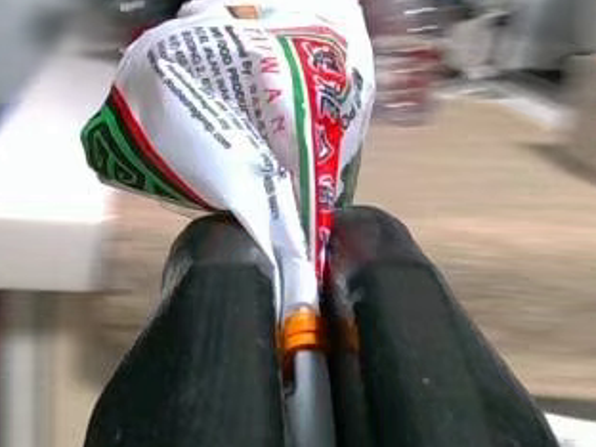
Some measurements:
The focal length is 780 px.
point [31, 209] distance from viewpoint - 33cm
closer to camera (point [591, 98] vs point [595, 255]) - point [595, 255]
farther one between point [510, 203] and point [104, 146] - point [510, 203]
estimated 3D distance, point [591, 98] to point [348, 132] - 42cm
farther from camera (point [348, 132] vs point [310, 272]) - point [348, 132]
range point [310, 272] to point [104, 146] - 5cm
